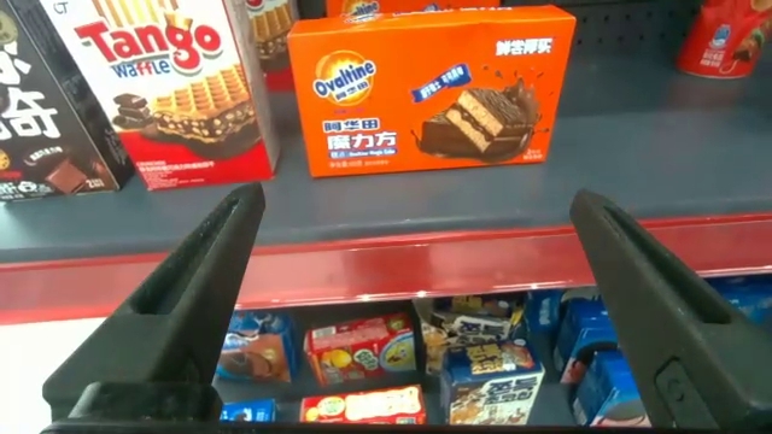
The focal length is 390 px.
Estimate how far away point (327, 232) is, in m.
0.25
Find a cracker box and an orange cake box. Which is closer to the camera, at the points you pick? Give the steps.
Cracker box: at (164, 53), depth ≈ 22.9 cm
Orange cake box: at (427, 86), depth ≈ 25.4 cm
Compare the depths: 22.9 < 25.4
Closer: cracker box
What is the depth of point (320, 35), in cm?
23.2
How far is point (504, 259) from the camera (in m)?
0.24
